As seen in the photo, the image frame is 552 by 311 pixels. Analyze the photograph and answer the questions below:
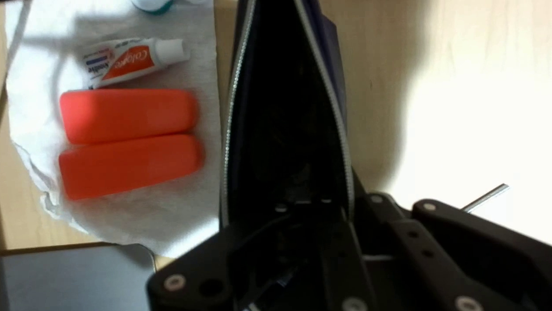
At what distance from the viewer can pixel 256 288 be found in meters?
0.110

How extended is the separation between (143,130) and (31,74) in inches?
4.66

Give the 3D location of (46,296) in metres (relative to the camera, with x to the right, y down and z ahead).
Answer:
(-0.208, 0.128, 0.291)

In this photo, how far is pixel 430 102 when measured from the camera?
9.74 inches

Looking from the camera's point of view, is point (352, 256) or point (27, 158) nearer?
point (352, 256)

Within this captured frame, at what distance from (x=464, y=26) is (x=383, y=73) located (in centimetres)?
6.5

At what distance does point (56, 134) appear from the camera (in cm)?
26.9

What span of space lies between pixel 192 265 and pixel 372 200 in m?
0.073

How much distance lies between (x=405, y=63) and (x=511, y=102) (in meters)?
0.082

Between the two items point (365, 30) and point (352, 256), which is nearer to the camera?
point (352, 256)

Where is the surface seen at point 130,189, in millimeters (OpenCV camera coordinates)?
(-123, 29, 274)

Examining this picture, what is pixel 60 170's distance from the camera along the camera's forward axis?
10.12 inches

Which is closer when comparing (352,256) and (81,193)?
(352,256)

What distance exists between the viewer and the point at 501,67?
0.238m

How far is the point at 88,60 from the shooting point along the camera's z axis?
0.267 m

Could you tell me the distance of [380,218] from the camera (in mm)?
114

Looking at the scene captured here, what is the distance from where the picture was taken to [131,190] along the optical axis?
0.274 metres
